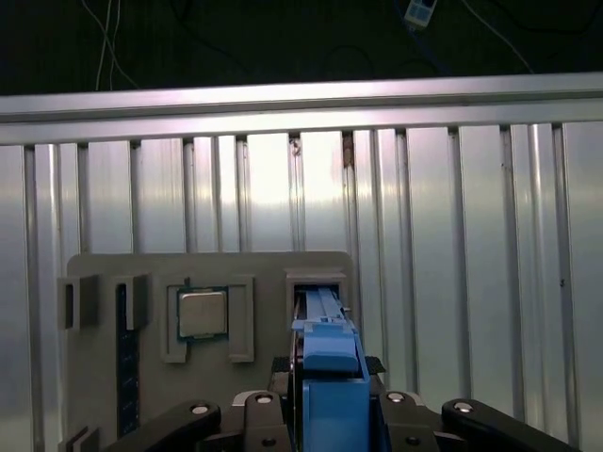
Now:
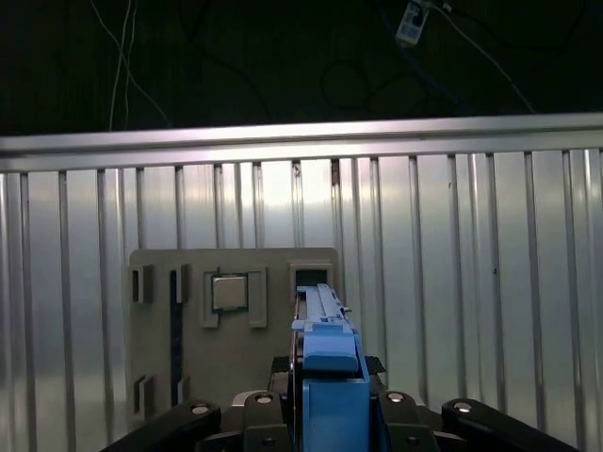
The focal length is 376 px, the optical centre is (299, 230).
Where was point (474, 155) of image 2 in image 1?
[536, 127]
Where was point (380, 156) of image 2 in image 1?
[408, 128]
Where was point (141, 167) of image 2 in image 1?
[85, 142]
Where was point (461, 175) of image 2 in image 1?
[518, 154]
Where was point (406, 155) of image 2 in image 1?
[444, 127]
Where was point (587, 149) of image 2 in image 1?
out of view
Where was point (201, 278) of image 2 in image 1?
[162, 294]
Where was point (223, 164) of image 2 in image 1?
[196, 138]
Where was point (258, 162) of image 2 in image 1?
[243, 135]
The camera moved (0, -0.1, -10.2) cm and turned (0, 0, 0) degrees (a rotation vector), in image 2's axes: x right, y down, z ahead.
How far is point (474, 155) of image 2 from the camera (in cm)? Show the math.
In image 1: (536, 127)
Lens distortion: small
With the camera's turn undone = (536, 127) rotated by (0, 0, 0) degrees = (536, 127)
Shift in x = 536 - 474 = 62 px
Pixels from centre = 536 - 299 = 237 px
Depth = (focal length * move right - pixels from centre * move ahead) / shift = (376 * 0 - 237 * (-10.2)) / 62 = (0 - (-2417.4)) / 62 = 2417.4 / 62 = 39.0 cm
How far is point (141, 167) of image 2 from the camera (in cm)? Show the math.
In image 1: (85, 142)
Lens distortion: small
With the camera's turn undone = (85, 142) rotated by (0, 0, 0) degrees = (85, 142)
Shift in x = 85 - 141 = -56 px
Pixels from centre = 85 - 299 = -214 px
Depth = (focal length * move right - pixels from centre * move ahead) / shift = (376 * 0 - (-214) * (-10.2)) / (-56) = (0 - 2182.8) / (-56) = -2182.8 / (-56) = 39.0 cm
